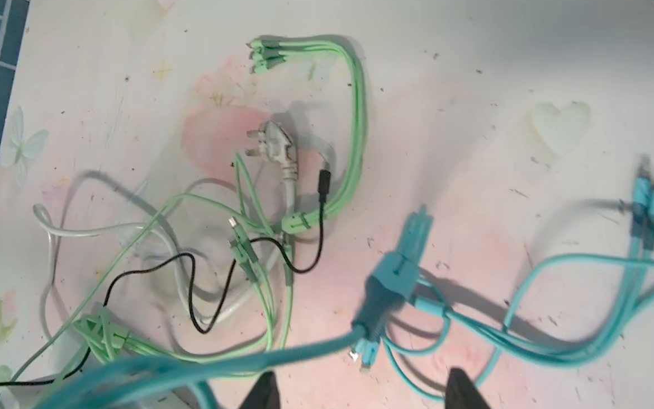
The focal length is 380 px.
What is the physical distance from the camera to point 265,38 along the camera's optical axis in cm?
35.1

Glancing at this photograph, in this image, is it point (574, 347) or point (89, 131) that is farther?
point (89, 131)

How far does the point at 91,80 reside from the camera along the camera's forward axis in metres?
0.49

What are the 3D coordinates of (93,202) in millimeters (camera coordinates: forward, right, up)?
(463, -269, 4)

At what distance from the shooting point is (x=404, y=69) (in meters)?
0.28

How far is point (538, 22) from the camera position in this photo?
234 mm

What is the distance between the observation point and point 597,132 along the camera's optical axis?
0.22 meters

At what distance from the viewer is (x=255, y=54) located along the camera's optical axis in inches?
13.58

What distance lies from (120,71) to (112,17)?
75 mm

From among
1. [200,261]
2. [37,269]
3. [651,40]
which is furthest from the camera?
[37,269]

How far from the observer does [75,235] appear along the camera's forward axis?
1.473 feet

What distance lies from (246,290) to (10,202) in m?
0.45

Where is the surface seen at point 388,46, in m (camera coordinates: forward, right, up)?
(0.288, 0.050, 0.117)

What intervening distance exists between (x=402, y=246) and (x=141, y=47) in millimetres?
375

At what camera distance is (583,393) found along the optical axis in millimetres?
215

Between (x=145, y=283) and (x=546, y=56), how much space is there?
16.02 inches

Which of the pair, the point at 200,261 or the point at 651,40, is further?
the point at 200,261

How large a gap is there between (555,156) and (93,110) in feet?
1.65

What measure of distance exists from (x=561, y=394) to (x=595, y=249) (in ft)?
0.27

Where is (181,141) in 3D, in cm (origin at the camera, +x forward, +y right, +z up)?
(39.7, -14.7, 6.1)

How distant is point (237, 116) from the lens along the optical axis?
36.1cm

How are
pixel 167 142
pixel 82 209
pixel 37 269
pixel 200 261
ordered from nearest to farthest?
pixel 200 261 < pixel 167 142 < pixel 82 209 < pixel 37 269

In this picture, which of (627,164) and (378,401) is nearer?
(627,164)
